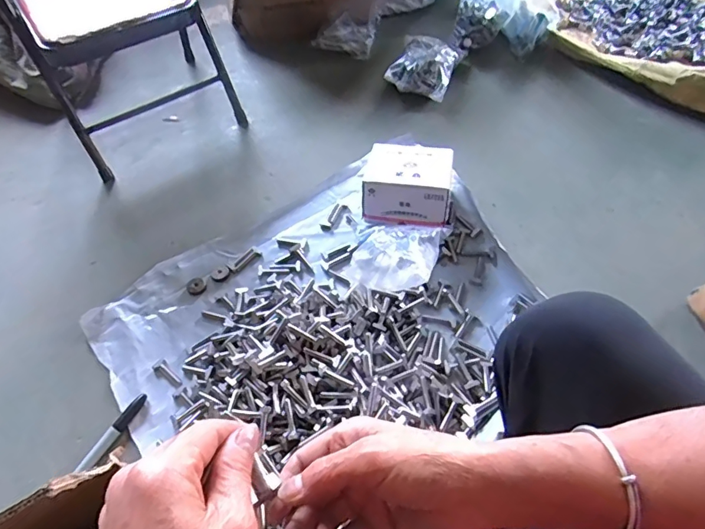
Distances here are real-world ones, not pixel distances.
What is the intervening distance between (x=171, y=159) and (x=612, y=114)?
36.96 inches

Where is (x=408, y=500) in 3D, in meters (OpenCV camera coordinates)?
(0.030, 0.127, 0.254)

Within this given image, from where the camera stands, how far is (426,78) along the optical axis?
1.045 m

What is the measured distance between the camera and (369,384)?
0.664 m

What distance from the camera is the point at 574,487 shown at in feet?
0.837

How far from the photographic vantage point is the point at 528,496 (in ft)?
0.843

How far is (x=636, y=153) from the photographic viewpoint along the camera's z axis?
930mm

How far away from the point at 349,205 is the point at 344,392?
1.241ft

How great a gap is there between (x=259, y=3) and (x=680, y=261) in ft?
3.560

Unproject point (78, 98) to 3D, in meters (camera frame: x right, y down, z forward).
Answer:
(-0.644, -0.390, 1.113)

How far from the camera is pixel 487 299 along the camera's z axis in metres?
0.777

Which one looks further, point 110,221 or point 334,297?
point 110,221

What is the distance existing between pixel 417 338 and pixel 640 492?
466 millimetres

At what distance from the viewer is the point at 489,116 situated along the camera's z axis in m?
1.035

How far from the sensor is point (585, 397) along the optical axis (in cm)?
32.5

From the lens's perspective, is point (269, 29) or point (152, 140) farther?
point (269, 29)

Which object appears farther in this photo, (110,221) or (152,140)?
(152,140)

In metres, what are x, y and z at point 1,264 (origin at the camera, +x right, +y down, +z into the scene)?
(-0.631, 0.001, 0.850)

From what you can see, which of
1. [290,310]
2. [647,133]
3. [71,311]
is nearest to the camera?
[290,310]

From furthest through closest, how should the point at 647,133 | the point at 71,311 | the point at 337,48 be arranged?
the point at 337,48 → the point at 647,133 → the point at 71,311

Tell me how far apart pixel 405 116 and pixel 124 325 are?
70.3 centimetres

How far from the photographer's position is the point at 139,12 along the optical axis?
0.823 meters

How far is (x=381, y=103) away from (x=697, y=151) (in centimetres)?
64.7
